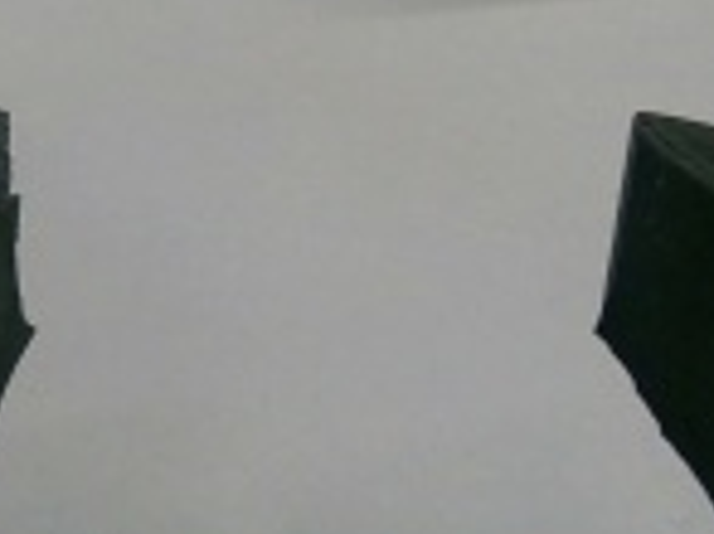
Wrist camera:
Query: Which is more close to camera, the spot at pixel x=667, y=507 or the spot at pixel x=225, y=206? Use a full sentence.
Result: Between the spot at pixel x=667, y=507 and the spot at pixel x=225, y=206, the one that comes first in depth is the spot at pixel x=667, y=507.
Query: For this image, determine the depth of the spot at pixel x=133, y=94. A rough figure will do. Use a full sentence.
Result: The camera sees the spot at pixel x=133, y=94 at a depth of 25 cm.
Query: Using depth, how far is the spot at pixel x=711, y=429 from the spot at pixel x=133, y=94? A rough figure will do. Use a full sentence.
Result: The distance from the spot at pixel x=711, y=429 to the spot at pixel x=133, y=94 is 18 cm.
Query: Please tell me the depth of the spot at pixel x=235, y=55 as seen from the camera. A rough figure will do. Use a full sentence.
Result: The distance from the camera to the spot at pixel x=235, y=55 comes out to 27 cm.
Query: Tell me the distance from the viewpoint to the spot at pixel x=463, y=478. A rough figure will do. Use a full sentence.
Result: From the lens, the spot at pixel x=463, y=478 is about 18 cm away.
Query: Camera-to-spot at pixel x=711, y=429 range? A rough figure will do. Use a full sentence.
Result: The camera sees the spot at pixel x=711, y=429 at a depth of 10 cm.
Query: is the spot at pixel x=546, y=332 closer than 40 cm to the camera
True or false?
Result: True.
